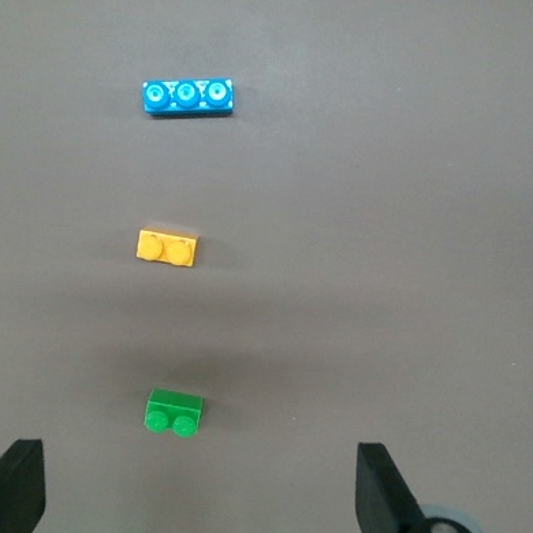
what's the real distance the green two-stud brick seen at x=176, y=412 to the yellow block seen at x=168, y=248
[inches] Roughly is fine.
Just about 8 inches.
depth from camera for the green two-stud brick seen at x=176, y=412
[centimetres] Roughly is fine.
Its depth is about 61 centimetres.
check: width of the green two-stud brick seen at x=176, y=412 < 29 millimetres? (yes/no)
No.
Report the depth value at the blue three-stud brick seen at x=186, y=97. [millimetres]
548 millimetres or so.
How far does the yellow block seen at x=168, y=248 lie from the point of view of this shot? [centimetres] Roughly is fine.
That's 58 centimetres.
